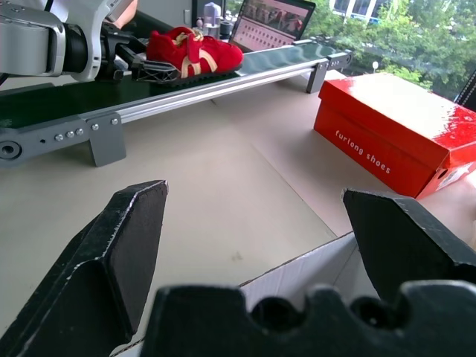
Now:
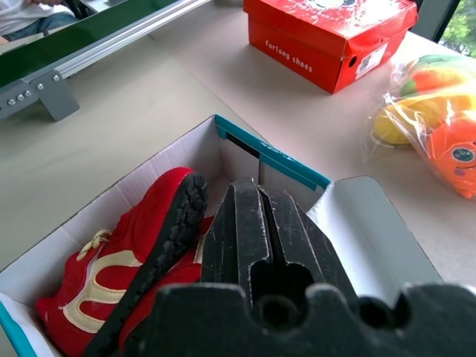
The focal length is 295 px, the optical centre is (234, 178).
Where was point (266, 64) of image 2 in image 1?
[333, 154]
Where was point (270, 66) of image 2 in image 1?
[337, 157]
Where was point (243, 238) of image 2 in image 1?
on the gripper
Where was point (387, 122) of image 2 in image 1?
out of view
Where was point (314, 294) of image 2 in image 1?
on the gripper
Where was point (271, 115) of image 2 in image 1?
[343, 213]
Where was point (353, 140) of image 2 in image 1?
hidden
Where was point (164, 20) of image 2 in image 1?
[236, 88]
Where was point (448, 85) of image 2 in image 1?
out of view
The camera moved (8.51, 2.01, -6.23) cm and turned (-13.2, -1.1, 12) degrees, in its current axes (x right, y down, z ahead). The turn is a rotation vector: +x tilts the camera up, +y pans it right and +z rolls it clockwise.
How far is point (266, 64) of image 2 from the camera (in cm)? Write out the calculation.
Match in image 1: (333, 154)
Lens distortion: small
Without the rotation = (333, 154) rotated by (13.2, 1.1, -12) degrees = (330, 61)
Parallax in x = 330 - 266 = 64 px
Pixels from centre = 330 - 234 = 96 px
Depth = (focal length × move right - pixels from centre × move ahead) / parallax = (295 × 8.51 - 96 × (-6.23)) / 64 = (2510.45 - (-598.08)) / 64 = 3108.53 / 64 = 48.6 cm
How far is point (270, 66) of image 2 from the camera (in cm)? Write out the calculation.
Match in image 1: (337, 157)
Lens distortion: small
Without the rotation = (337, 157) rotated by (13.2, 1.1, -12) degrees = (335, 63)
Parallax in x = 335 - 270 = 65 px
Pixels from centre = 335 - 234 = 101 px
Depth = (focal length × move right - pixels from centre × move ahead) / parallax = (295 × 8.51 - 101 × (-6.23)) / 65 = (2510.45 - (-629.23)) / 65 = 3139.68 / 65 = 48.3 cm
